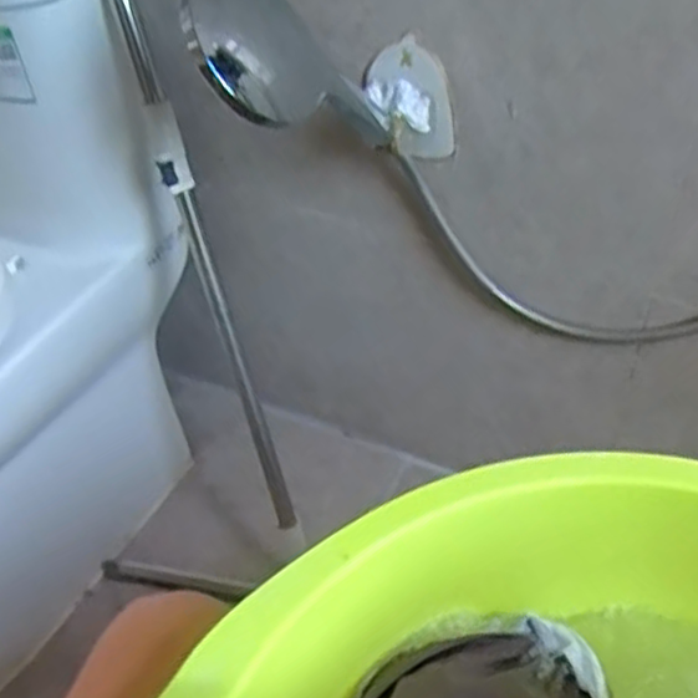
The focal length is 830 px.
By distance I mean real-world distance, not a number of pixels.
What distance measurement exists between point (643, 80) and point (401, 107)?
0.654 ft

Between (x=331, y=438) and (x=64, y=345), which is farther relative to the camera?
(x=331, y=438)

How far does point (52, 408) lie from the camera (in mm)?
806

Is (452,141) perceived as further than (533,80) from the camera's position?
Yes

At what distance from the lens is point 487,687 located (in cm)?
42.7

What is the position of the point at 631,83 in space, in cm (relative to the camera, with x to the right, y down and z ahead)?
(22.1, -20.8, 63.7)

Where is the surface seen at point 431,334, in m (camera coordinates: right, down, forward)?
(0.093, -0.017, 0.932)

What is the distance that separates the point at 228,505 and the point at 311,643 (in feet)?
2.17

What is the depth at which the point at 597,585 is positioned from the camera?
1.625 ft

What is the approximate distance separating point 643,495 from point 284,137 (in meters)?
0.53

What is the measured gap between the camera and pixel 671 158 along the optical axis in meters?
0.66

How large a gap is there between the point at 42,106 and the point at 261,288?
34.3cm

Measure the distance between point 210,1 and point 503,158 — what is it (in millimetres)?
298

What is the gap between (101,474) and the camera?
0.93 metres

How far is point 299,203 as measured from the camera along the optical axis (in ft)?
2.95

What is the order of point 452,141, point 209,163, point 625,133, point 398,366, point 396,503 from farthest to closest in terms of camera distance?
point 398,366
point 209,163
point 452,141
point 625,133
point 396,503

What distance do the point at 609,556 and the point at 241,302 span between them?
2.078 ft

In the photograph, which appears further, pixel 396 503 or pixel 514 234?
pixel 514 234

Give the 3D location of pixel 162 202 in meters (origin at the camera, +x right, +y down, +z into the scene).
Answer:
(-0.174, -0.137, 0.773)

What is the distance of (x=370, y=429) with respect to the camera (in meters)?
1.04

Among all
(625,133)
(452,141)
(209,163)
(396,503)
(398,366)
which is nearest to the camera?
(396,503)

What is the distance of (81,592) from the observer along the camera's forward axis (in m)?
0.95

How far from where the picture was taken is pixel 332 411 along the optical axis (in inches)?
42.24
